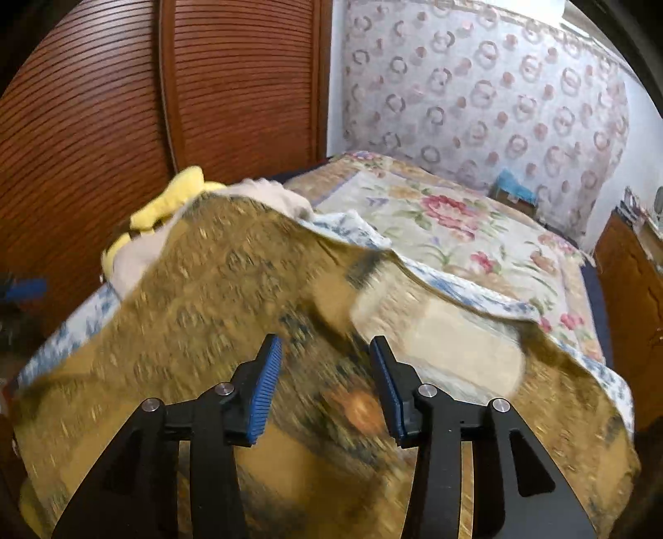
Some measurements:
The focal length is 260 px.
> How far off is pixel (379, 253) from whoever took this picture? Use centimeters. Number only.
25.6
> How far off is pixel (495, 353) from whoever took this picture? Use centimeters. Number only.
18.9
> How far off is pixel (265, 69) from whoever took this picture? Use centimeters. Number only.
69.6
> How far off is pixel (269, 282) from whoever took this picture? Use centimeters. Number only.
23.5
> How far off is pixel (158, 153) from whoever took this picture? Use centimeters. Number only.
58.8
